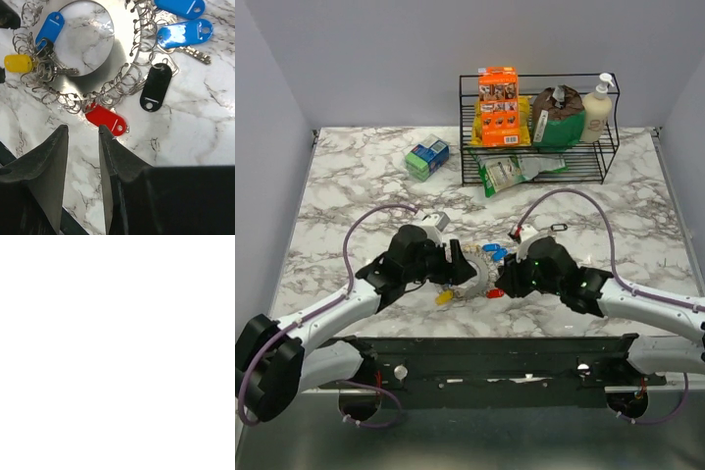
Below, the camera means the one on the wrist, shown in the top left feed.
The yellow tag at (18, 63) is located 15.4 centimetres from the end effector's fingertips.
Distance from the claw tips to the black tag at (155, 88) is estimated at 9.9 centimetres.
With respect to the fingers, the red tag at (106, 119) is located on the right.
